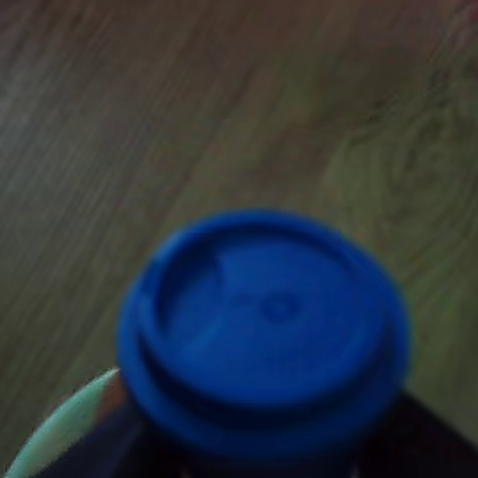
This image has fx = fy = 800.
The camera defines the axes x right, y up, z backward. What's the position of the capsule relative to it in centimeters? (0.3, -1.5, -9.3)
